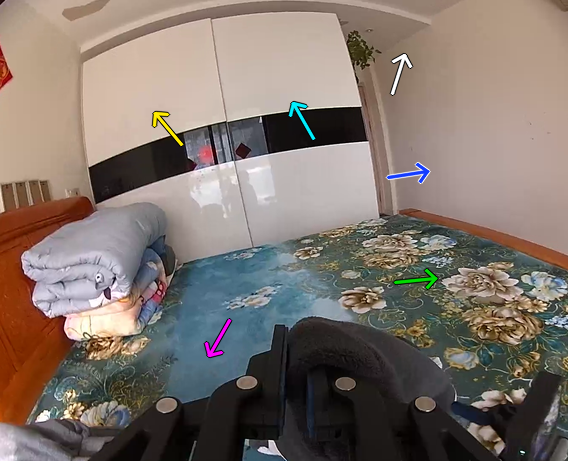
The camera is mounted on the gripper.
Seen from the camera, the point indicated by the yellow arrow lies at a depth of 1.4 metres.
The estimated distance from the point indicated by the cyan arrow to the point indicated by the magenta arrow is 1.6 metres.
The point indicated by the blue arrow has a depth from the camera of 2.4 metres.
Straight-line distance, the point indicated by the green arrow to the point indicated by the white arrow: 2.6 metres.
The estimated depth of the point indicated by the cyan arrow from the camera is 1.7 metres.
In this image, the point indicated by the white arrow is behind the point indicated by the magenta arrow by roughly 1.5 metres.
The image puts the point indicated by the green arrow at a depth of 0.8 metres.
